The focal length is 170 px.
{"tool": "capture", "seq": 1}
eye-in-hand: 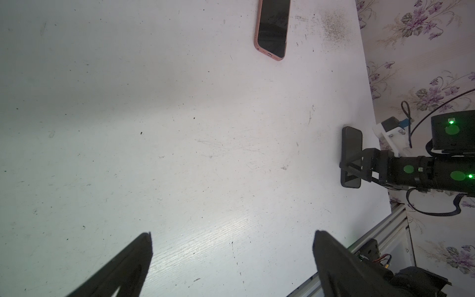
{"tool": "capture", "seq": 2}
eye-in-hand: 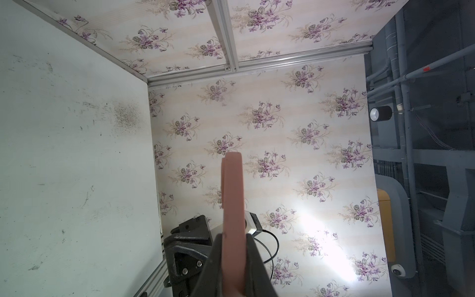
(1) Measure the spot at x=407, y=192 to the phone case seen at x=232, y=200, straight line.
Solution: 283.8 cm.
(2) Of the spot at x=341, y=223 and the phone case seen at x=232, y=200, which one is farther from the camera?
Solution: The spot at x=341, y=223.
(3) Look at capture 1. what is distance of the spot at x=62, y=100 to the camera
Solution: 20.3 cm.
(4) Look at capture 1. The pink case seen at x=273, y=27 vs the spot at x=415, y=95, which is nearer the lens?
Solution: The pink case seen at x=273, y=27.
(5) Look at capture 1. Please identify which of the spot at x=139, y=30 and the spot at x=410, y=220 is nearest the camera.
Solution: The spot at x=139, y=30.
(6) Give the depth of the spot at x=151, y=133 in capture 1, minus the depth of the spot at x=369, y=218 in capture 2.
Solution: -47.5 cm.
